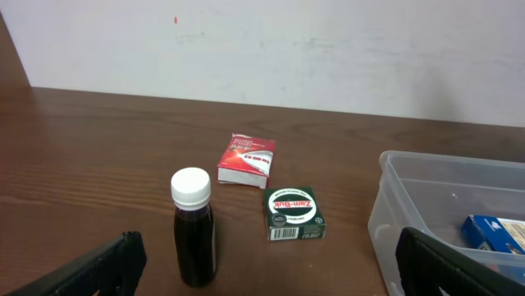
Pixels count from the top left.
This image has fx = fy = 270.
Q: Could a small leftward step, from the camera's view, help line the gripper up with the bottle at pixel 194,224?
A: yes
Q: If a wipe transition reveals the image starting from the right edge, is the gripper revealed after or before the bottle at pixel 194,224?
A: before
